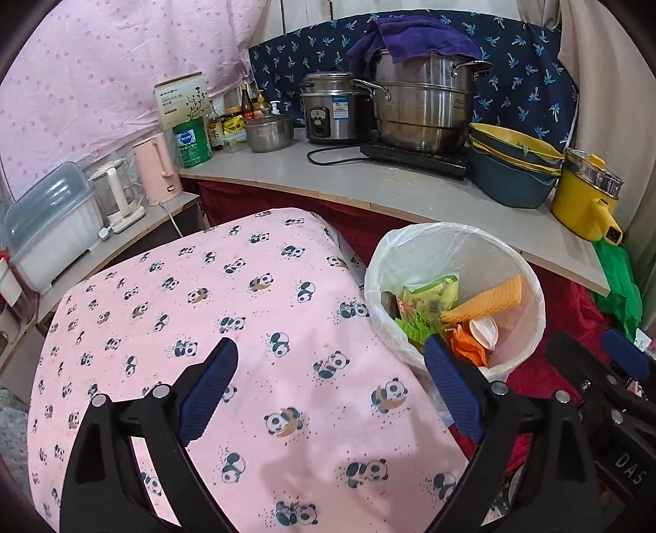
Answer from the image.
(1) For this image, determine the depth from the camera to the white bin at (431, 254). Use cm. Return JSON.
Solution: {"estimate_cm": 39.8}
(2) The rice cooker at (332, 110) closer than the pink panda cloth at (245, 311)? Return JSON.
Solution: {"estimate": false}
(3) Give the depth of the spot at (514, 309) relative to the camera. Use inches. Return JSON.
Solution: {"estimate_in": 11.7}
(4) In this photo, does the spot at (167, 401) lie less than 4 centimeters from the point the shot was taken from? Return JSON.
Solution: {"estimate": false}
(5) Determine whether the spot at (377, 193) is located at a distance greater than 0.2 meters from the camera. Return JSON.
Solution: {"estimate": true}
